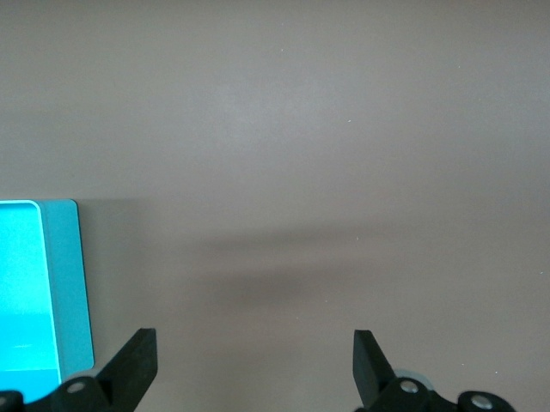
1. Camera distance of the bin at [64, 283]?
0.497 meters, roughly.
2. I want to know how far the spot at pixel [534, 33] is from the camera.
The spot at pixel [534, 33] sits about 0.518 meters away.
3. Find the depth of the spot at pixel [284, 371].
Estimated at 0.596 meters.
4. Tell me how far into the scene the spot at pixel [528, 330] sits, measured from the camera.
I'd say 0.593 meters.
5. From this vantage point, how far off is the spot at pixel [220, 263]?
Approximately 0.564 meters.
6. Estimate depth: the spot at pixel [434, 79].
It's 0.526 meters away.
7. the depth at the spot at pixel [21, 286]?
It's about 0.561 meters away.
